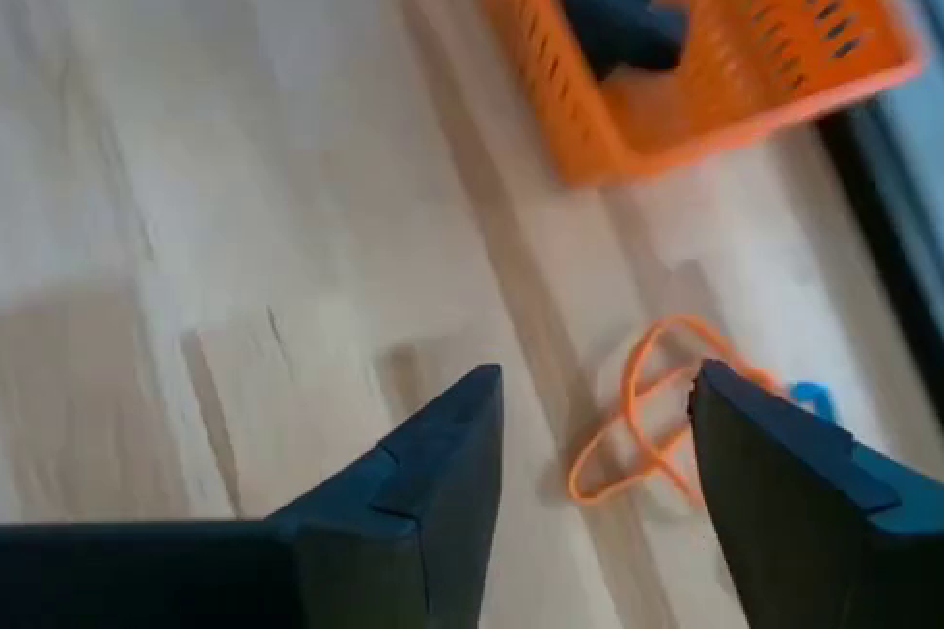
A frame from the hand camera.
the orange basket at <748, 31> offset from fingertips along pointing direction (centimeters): 15.4
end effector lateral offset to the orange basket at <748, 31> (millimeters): right by 64
